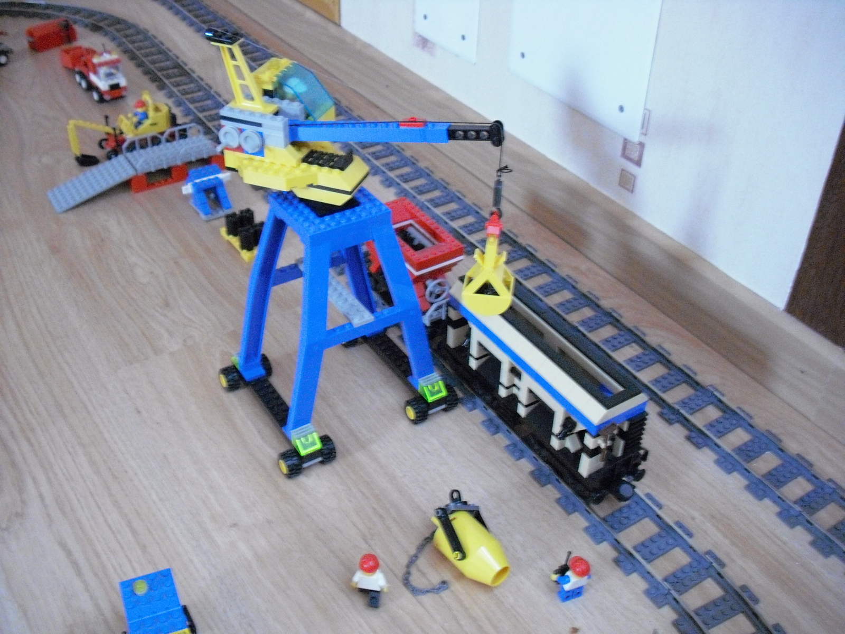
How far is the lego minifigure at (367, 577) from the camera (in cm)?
63.6
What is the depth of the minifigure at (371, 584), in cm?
63.6
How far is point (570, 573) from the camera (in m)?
0.632
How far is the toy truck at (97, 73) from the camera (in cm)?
126.1
